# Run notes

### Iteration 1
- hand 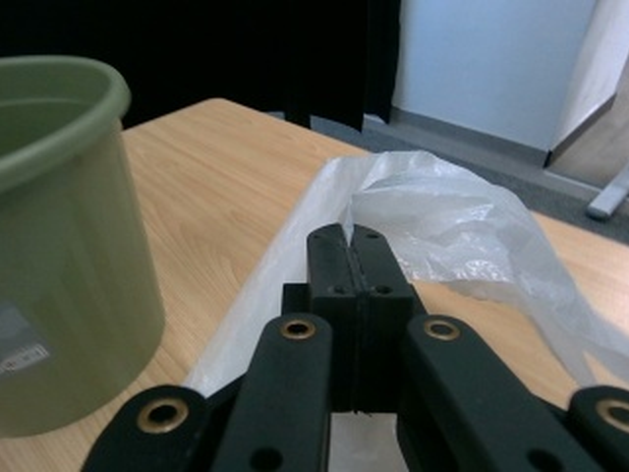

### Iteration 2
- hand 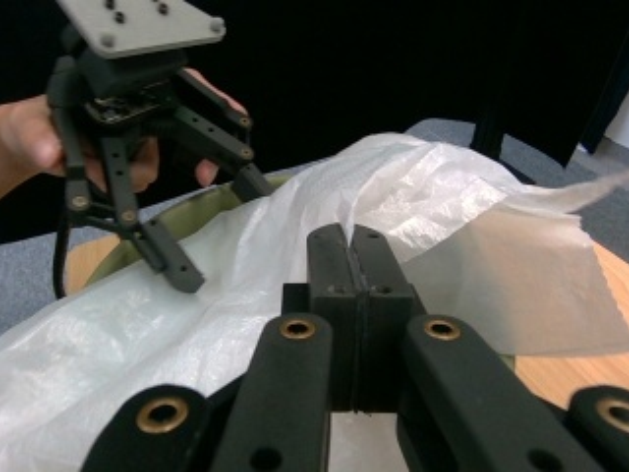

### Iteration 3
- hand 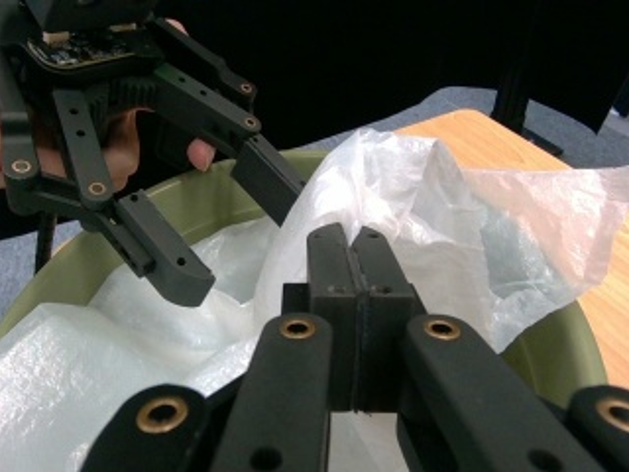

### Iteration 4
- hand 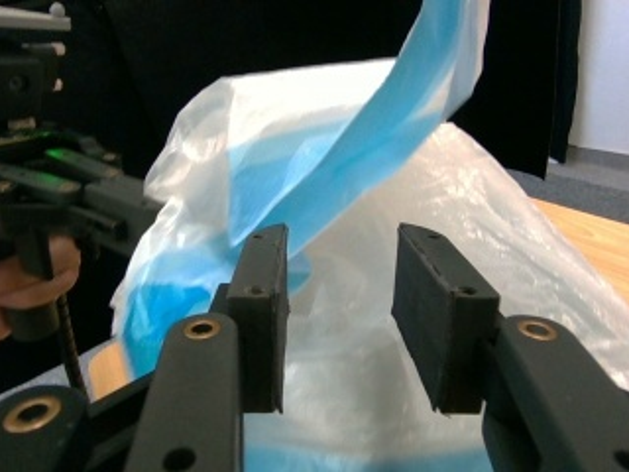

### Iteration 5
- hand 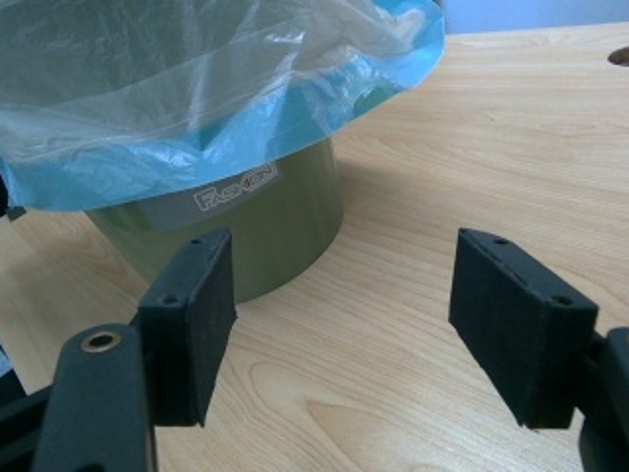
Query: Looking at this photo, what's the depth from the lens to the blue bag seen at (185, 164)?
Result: 0.196 metres.
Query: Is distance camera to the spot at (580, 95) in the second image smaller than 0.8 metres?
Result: No.
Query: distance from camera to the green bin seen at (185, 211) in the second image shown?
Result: 0.277 metres.
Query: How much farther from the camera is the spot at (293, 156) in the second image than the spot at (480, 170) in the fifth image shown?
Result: 1.094 metres.
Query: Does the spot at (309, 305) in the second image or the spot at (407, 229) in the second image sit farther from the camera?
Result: The spot at (407, 229) in the second image.
